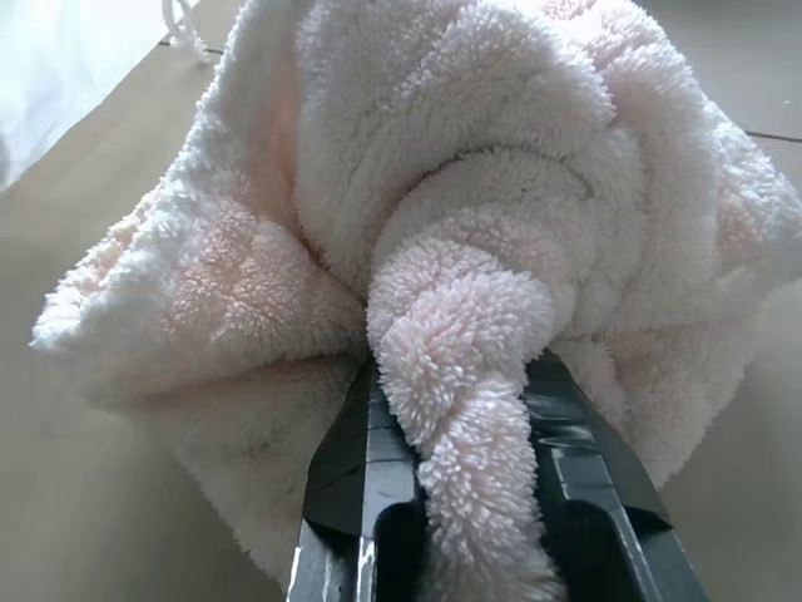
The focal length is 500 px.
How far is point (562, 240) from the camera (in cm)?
6.9
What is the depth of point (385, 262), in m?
0.071
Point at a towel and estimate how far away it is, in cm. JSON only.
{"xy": [449, 188], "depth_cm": 7.2}
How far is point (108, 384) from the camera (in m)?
0.077
